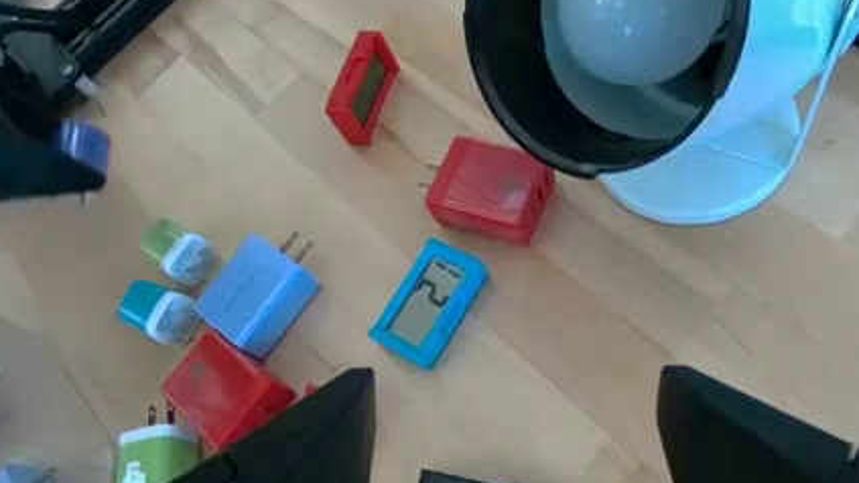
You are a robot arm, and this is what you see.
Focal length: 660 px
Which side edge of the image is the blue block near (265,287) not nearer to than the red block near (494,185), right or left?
right
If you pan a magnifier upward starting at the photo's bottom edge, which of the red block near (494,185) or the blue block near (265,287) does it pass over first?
the blue block
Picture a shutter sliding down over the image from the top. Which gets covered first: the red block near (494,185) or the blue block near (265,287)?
the red block
